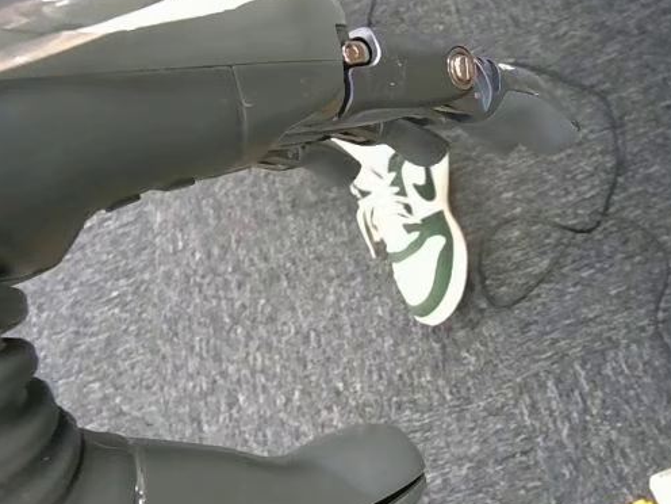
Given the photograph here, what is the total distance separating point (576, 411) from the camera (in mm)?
612

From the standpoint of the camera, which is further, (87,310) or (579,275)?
(87,310)

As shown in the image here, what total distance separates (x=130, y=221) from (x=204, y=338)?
26.0 centimetres

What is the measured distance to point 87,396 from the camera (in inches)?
35.12

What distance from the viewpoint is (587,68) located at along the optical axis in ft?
2.578

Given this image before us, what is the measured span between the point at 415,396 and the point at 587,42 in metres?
0.554

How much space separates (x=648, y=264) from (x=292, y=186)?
51.1 centimetres

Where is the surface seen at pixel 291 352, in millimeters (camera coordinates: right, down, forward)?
(-56, 135, 790)

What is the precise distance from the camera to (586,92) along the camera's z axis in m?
0.770

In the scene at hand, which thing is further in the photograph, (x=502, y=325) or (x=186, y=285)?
(x=186, y=285)

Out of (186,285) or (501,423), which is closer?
(501,423)

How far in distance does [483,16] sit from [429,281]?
18.94 inches

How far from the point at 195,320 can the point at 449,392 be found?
15.35 inches

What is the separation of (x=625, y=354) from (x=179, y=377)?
591 millimetres

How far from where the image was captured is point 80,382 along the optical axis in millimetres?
907

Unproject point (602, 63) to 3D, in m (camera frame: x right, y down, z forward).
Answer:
(0.373, -0.265, 0.780)

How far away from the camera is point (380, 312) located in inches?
29.87

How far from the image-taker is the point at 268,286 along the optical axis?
844mm

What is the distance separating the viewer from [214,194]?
0.949m

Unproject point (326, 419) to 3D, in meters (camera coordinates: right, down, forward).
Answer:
(-0.009, 0.210, 0.733)

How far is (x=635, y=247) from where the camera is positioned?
65.6 cm
